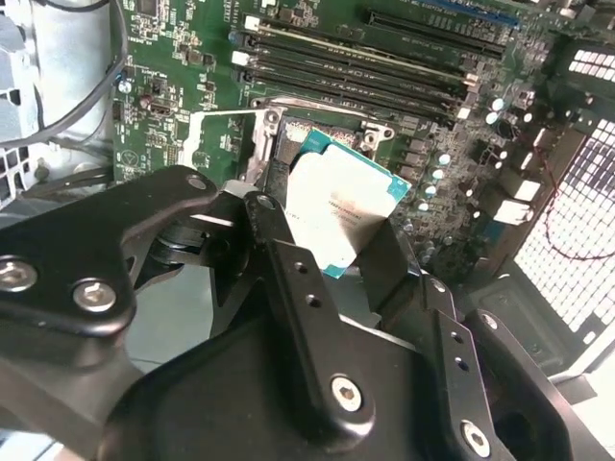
- Now find how far the spot at pixel (301,224) is from the spot at pixel (60,233). [inches]
- Approximately 3.5 in
- How far is the spot at pixel (301,224) from where the picture was taken in inches?
- Approximately 5.8 in
- depth check: the spot at pixel (363,210) beyond the spot at pixel (407,314)?
- Yep
- How far apart are the spot at pixel (363,210) and the spot at pixel (318,409) in real space, point to point in inches?
- Approximately 3.8 in
- If I'm looking through this camera, how far away is the spot at pixel (341,282) in inches?
- Approximately 12.6 in
- Depth reading at the spot at pixel (318,409) in inches?
- Approximately 2.3 in
- What's the length of the vector from the spot at pixel (341,282) to the spot at pixel (258,98) in inches?
- Approximately 6.3 in
- The spot at pixel (60,233) vs the spot at pixel (258,98), which is nearer the lens?
- The spot at pixel (60,233)
